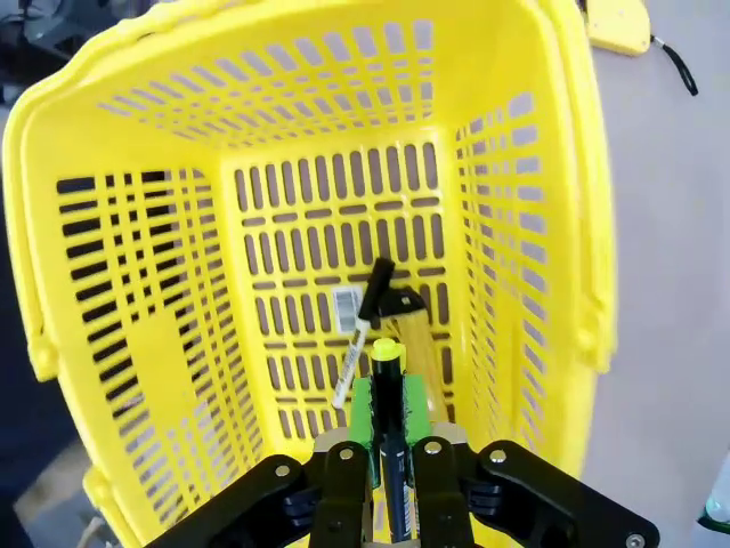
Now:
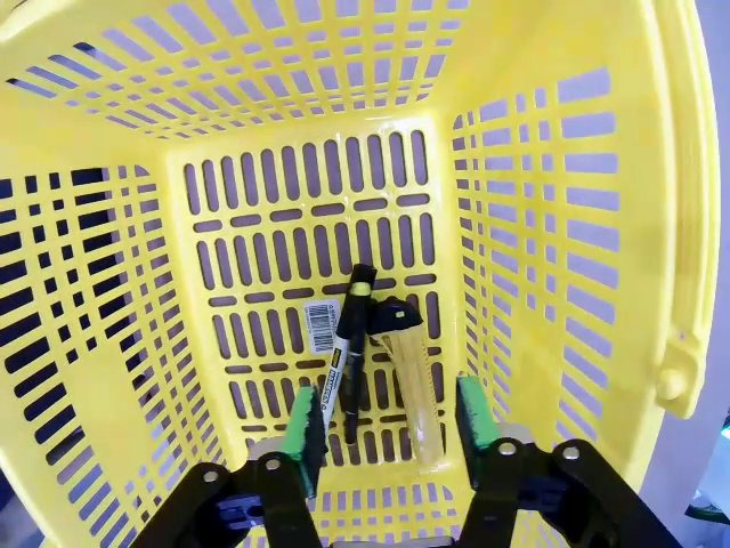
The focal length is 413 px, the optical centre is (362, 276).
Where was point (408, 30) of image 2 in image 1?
[394, 66]
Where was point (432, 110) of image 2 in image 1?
[439, 125]
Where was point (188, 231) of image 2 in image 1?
[237, 225]
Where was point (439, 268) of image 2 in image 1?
[448, 262]
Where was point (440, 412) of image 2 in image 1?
[448, 394]
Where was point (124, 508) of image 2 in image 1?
[164, 451]
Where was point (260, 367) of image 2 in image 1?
[294, 343]
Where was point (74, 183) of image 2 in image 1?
[143, 182]
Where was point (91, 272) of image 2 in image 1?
[155, 253]
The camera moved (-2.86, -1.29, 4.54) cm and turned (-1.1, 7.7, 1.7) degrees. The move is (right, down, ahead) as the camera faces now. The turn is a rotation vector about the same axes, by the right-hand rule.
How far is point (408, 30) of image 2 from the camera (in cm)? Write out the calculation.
In image 1: (394, 66)
Lens distortion: too large to triangulate
Depth by eye ≈ 13.0 cm
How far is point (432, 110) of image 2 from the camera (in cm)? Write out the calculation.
In image 1: (439, 125)
Lens distortion: too large to triangulate
Depth by eye ≈ 23.7 cm
